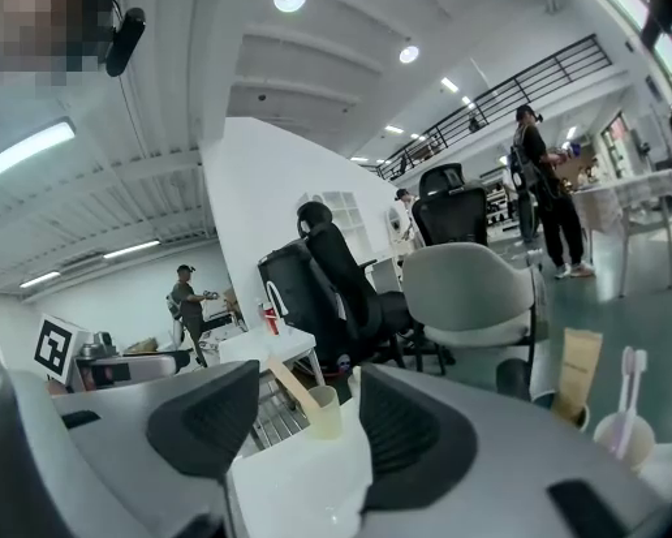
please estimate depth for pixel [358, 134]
567.0 centimetres
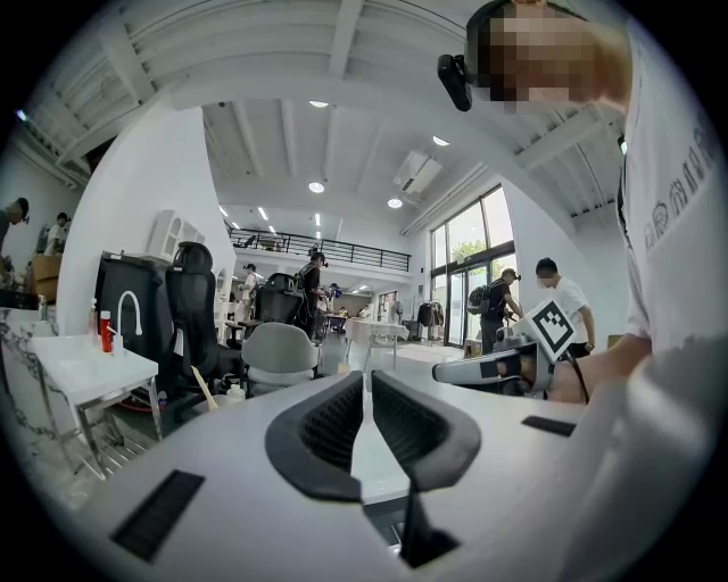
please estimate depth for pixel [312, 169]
504.5 centimetres
